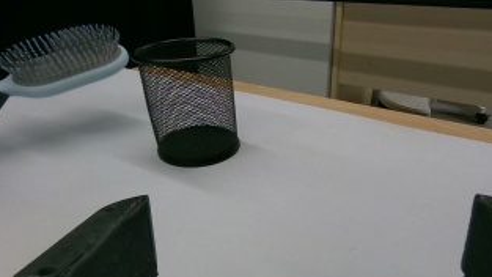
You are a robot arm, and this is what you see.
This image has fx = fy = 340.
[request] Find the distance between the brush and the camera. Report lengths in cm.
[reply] roughly 34 centimetres
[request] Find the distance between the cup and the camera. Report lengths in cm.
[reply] roughly 29 centimetres
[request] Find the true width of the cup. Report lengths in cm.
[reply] roughly 8 centimetres
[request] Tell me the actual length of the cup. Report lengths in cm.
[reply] roughly 13 centimetres
